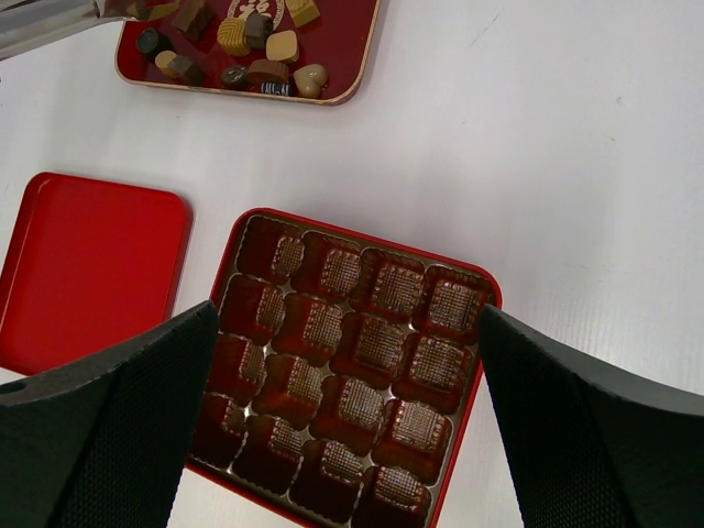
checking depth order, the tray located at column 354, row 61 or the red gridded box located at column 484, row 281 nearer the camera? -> The red gridded box
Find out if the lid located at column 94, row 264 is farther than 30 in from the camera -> Nope
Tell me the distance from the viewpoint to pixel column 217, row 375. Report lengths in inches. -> Approximately 12 in
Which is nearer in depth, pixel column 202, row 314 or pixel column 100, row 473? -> Pixel column 100, row 473
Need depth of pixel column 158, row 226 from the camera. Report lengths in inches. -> Approximately 15 in
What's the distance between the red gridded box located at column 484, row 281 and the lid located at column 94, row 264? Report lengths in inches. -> Approximately 13 in
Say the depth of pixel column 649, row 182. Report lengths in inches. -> Approximately 11 in
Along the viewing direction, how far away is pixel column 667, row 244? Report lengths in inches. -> Approximately 11 in
